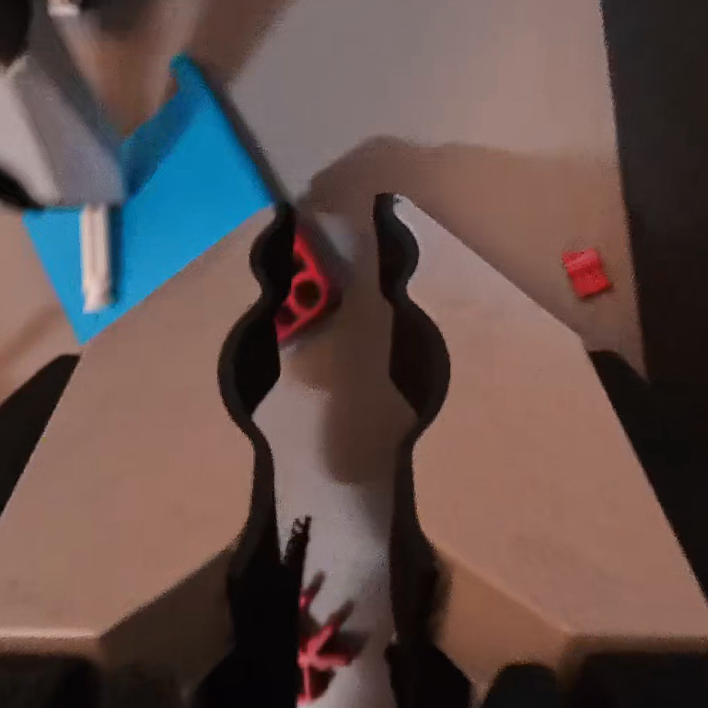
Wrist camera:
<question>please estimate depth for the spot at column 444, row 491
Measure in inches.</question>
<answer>3.1 in</answer>
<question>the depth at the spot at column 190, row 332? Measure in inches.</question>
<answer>3.8 in</answer>
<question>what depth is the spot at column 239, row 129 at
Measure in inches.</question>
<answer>6.5 in</answer>
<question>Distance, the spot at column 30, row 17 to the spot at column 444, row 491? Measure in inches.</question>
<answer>3.5 in</answer>
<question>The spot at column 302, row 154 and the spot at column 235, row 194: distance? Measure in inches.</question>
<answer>0.7 in</answer>
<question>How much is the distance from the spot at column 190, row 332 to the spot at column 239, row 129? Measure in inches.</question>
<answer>3.3 in</answer>
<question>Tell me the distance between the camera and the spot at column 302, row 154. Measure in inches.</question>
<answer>6.3 in</answer>
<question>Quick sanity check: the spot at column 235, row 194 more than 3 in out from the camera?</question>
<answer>yes</answer>
